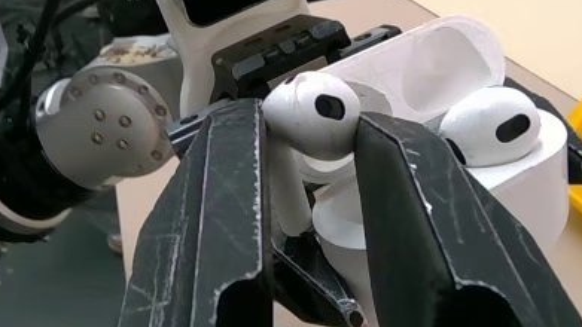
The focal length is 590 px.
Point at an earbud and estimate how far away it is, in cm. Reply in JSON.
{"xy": [491, 128], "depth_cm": 11.0}
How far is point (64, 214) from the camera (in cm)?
29.5
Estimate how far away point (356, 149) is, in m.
0.098
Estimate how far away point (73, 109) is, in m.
0.256
